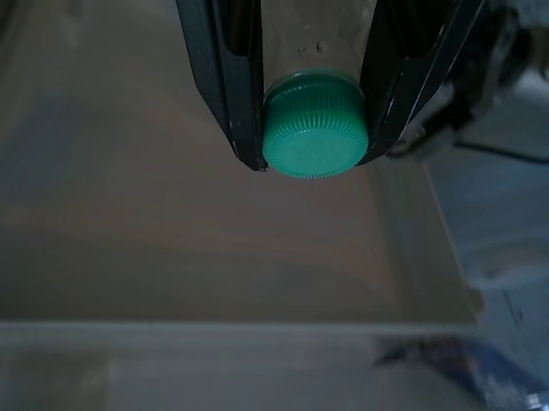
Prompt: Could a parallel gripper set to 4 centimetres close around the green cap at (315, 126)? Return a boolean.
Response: true

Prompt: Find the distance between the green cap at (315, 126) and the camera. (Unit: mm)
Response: ~78 millimetres

